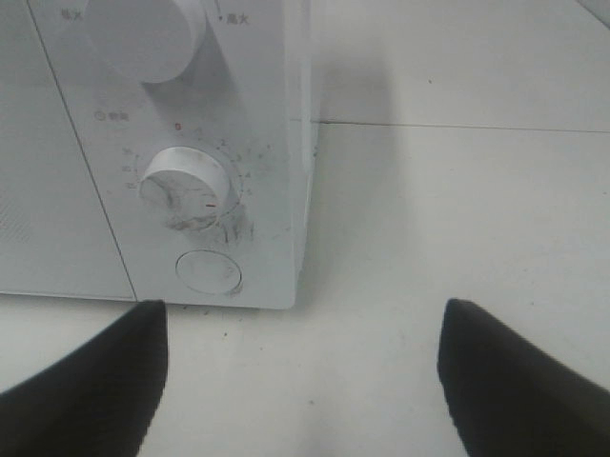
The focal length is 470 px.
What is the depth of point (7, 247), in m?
0.258
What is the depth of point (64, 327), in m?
0.289
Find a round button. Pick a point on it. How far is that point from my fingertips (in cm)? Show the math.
Where the fingertips would meet: pixel (305, 333), depth ~ 12.0 cm
Round button: pixel (208, 271), depth ~ 25.9 cm
Ahead = object depth - fingertip depth = 25.9 - 12.0 = 13.9 cm
Right of the fingertips ~ -5.3 cm
Down from the fingertips ~ 0.2 cm
Distance = sqrt(ahead**2 + right**2 + down**2) = sqrt(13.9**2 + (-5.3)**2 + 0.2**2) = 14.9 cm
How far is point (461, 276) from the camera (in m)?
0.323
